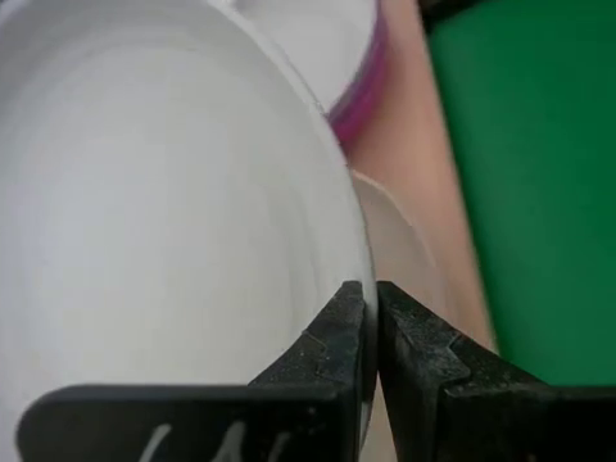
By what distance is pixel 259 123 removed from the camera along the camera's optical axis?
12.2 cm

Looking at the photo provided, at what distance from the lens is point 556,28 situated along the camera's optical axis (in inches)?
10.45

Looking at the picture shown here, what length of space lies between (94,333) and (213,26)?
4.61 inches

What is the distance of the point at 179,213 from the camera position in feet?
0.47

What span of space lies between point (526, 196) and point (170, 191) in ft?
0.64

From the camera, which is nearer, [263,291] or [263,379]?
[263,379]

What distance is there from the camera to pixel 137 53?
13.3 cm

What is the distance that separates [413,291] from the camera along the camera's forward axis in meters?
0.20

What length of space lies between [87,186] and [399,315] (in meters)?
0.12

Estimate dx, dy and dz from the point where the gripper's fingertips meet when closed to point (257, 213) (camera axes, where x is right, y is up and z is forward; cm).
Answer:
(-3.2, 2.5, 2.2)

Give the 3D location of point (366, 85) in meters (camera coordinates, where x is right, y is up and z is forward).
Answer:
(0.035, 0.087, 0.247)

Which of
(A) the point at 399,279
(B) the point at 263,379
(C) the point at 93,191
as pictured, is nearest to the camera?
(B) the point at 263,379

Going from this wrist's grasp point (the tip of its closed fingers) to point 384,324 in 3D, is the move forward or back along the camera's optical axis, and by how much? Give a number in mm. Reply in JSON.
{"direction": "back", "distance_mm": 19}

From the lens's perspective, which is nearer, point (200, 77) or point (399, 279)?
point (200, 77)

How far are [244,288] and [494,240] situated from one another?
6.41 inches

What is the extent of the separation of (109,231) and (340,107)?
0.15m

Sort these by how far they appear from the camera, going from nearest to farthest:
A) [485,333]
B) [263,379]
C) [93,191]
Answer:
[263,379], [93,191], [485,333]

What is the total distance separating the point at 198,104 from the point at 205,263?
0.167 ft

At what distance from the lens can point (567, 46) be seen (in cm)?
25.6

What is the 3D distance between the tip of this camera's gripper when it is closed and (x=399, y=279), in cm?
10.4

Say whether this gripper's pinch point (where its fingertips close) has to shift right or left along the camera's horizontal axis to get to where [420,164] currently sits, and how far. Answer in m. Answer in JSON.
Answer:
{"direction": "right", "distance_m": 0.046}

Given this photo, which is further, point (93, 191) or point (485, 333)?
point (485, 333)

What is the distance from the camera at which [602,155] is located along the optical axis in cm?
21.9

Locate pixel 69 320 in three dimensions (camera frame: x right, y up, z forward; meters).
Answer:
(-0.090, -0.034, 0.162)

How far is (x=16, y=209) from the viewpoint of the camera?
16.0 centimetres

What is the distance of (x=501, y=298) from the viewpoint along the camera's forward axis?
0.724 ft

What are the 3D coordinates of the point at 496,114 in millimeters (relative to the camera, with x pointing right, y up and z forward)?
(124, 76, 266)
